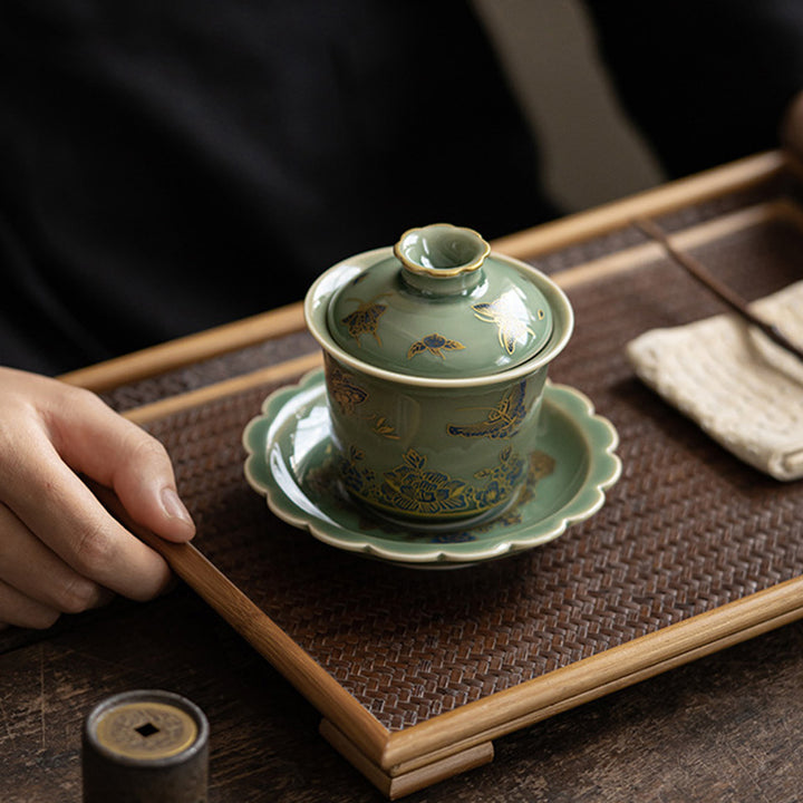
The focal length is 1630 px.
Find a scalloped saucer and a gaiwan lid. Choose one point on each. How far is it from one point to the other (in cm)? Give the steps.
Scalloped saucer: at (354, 530), depth ~ 54.4 cm
Gaiwan lid: at (441, 308), depth ~ 51.5 cm
Difference in the image plane ~ 7.8 cm
Depth difference = 54.4 - 51.5 = 2.9 cm
Straight-line distance = sqrt(difference in the image plane**2 + depth difference**2) = sqrt(7.8**2 + 2.9**2) = 8.3 cm
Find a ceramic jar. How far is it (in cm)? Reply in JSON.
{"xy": [436, 374], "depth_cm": 50.6}
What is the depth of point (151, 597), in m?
0.55
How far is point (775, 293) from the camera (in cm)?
68.8
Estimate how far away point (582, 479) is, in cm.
56.3
